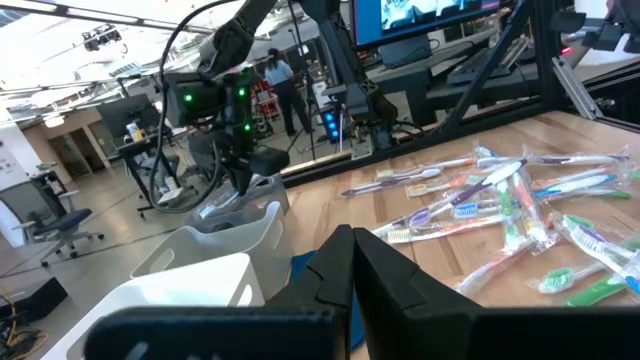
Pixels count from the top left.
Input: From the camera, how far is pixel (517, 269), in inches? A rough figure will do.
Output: 11
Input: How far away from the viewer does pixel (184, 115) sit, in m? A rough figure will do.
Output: 0.44
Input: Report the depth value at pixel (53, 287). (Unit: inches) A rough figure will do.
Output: 105
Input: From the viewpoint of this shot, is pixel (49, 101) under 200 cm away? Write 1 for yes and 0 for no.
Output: 0
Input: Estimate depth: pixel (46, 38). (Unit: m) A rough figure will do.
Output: 4.16
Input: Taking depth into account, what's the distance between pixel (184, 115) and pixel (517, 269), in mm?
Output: 431
